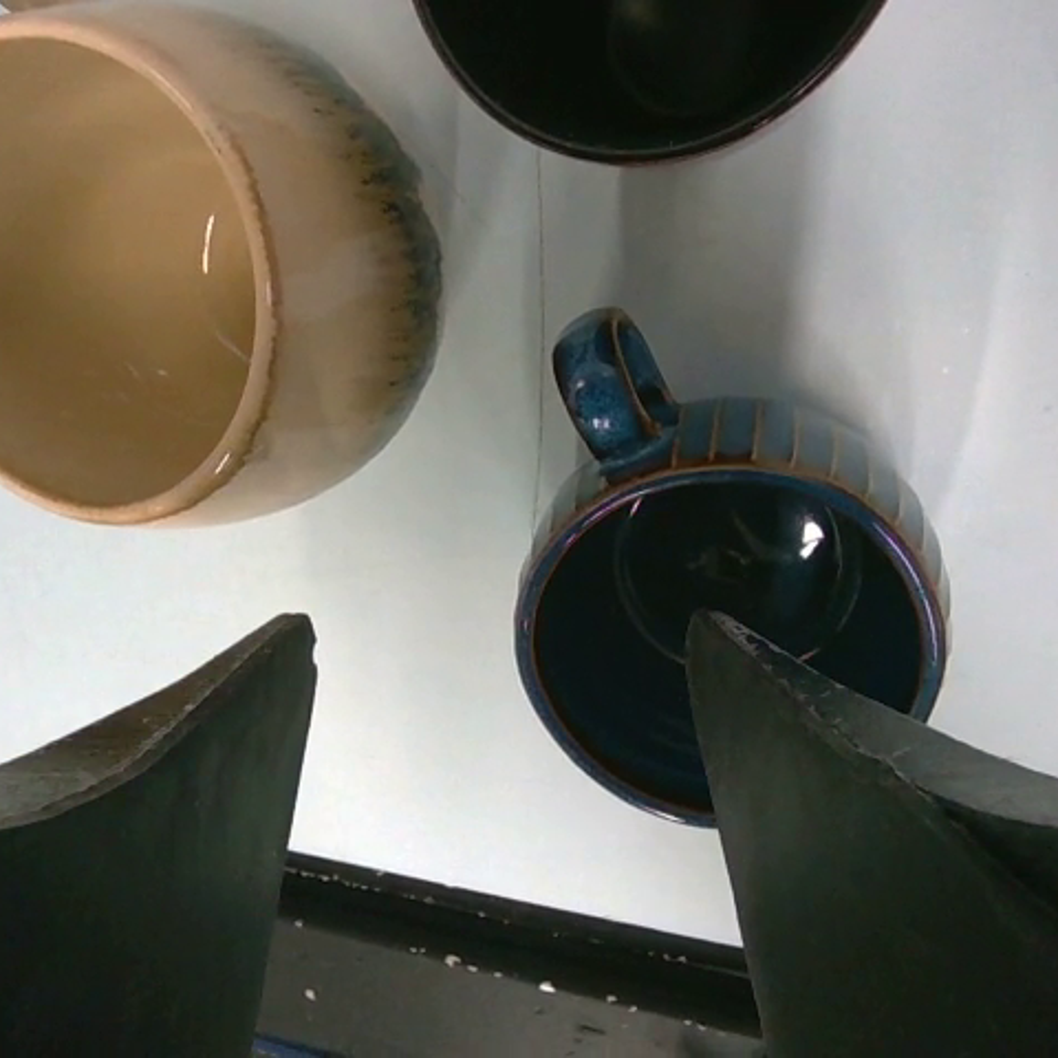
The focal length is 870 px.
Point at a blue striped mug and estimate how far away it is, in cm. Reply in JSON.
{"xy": [748, 508], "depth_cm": 20.5}
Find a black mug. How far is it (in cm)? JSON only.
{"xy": [624, 82], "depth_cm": 18.4}
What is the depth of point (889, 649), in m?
0.171
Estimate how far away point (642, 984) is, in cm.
26.3
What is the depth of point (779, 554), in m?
0.206
